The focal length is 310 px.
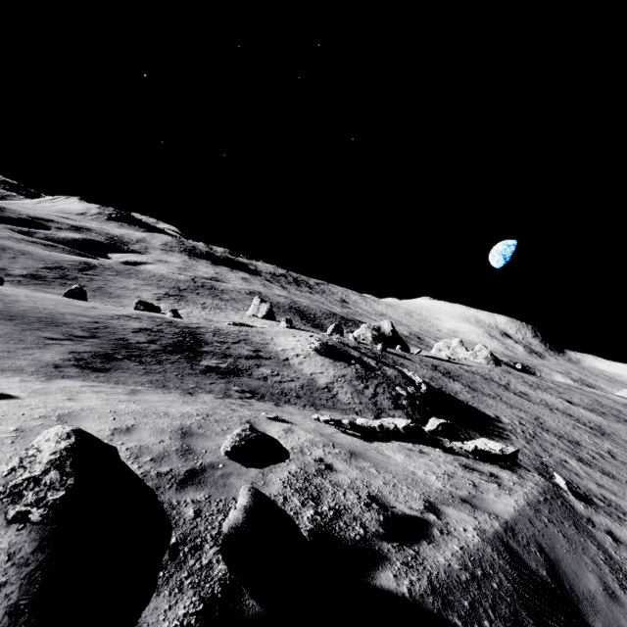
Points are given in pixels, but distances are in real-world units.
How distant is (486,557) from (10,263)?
72.8 m

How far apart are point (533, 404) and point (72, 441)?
205 feet

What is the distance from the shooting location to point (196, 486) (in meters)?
4.71

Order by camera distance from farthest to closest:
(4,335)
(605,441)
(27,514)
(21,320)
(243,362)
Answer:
(605,441), (243,362), (21,320), (4,335), (27,514)

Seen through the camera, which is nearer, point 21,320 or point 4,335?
point 4,335

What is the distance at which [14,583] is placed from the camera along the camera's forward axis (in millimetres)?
1938

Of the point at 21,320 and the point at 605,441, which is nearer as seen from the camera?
the point at 21,320

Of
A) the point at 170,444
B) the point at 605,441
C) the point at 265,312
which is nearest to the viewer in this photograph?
the point at 170,444

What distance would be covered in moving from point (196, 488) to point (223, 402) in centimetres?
654

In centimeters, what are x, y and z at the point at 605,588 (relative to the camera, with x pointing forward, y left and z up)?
(503, -469, -441)

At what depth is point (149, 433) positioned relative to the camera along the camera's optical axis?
6.07m

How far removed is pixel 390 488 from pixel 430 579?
2.39 metres

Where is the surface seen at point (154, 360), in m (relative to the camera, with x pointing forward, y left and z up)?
(14.67, 7.45, -2.18)

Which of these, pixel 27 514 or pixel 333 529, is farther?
pixel 333 529

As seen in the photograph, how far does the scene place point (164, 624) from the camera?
2.55 m

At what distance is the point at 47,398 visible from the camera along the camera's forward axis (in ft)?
21.6

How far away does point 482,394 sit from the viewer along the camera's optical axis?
46031 mm

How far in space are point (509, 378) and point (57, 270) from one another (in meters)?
97.9

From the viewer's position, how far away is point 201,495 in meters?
4.52

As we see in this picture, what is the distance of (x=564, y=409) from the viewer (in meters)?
55.1

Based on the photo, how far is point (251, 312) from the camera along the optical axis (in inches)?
2724

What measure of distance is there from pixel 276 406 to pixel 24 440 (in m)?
9.61

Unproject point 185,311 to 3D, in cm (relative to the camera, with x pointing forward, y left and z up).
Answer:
(5812, 2370, 45)
